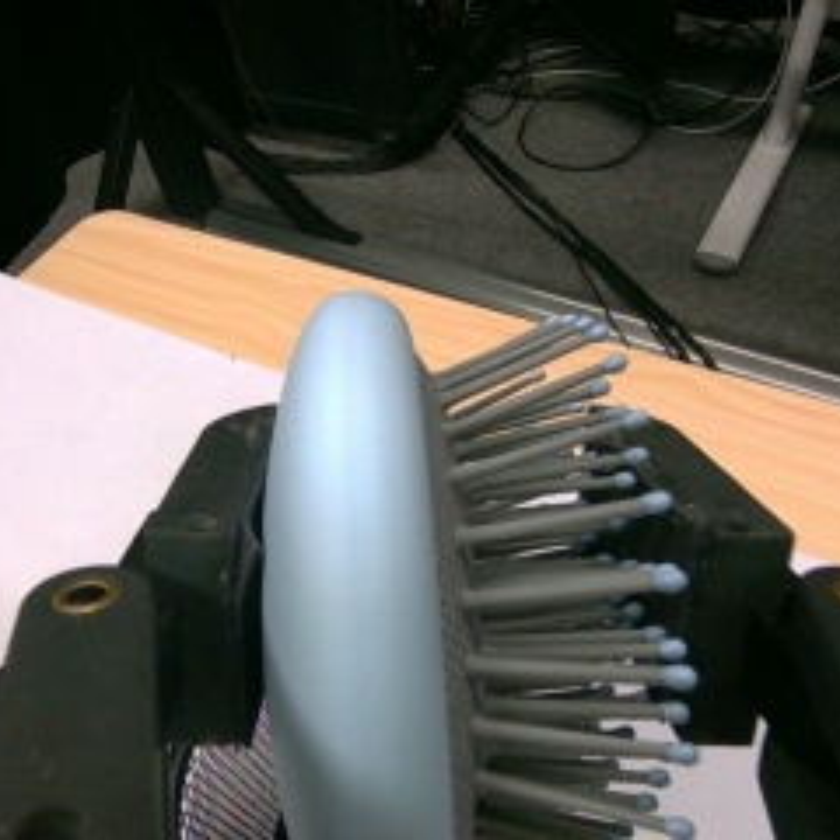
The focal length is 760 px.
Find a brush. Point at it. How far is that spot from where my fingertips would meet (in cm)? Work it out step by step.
Where the fingertips would meet: pixel (429, 463), depth ~ 11.2 cm
Brush: pixel (470, 666), depth ~ 8.0 cm
Forward = object depth - fingertip depth = 8.0 - 11.2 = -3.2 cm
Right of the fingertips ~ 0.2 cm
Down from the fingertips ~ 2.0 cm
Total distance = sqrt(forward**2 + right**2 + down**2) = sqrt((-3.2)**2 + 0.2**2 + 2.0**2) = 3.8 cm
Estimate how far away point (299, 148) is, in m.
1.666
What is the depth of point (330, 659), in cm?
6.7
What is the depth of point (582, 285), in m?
1.320
